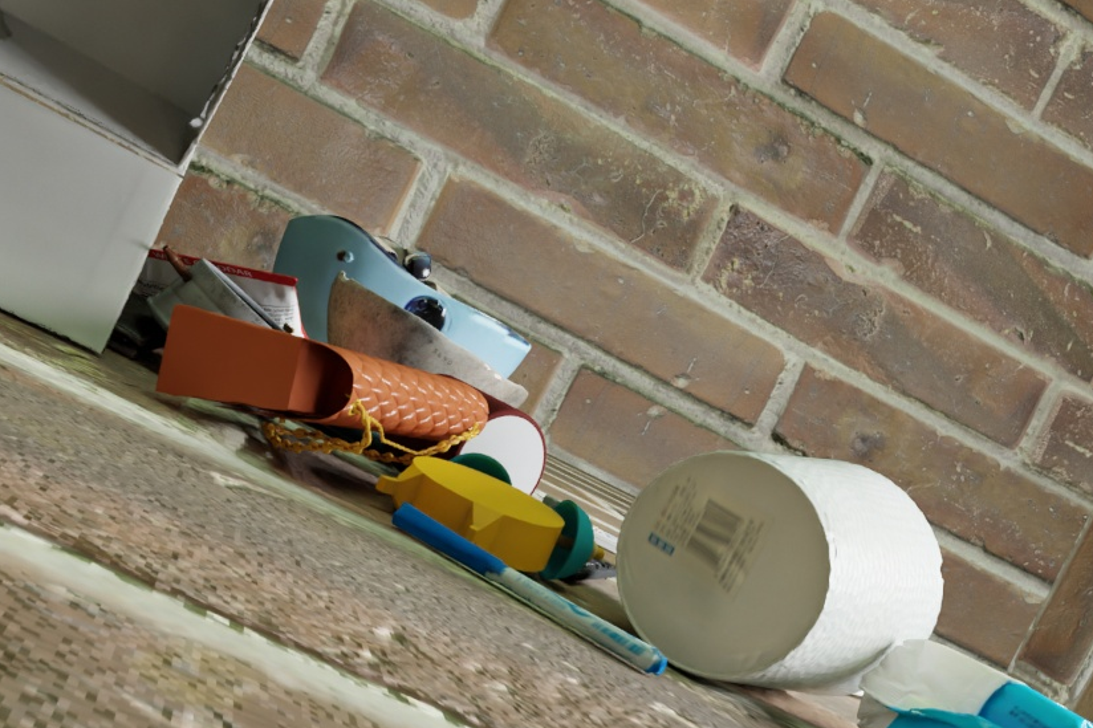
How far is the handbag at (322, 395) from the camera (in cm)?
64.9
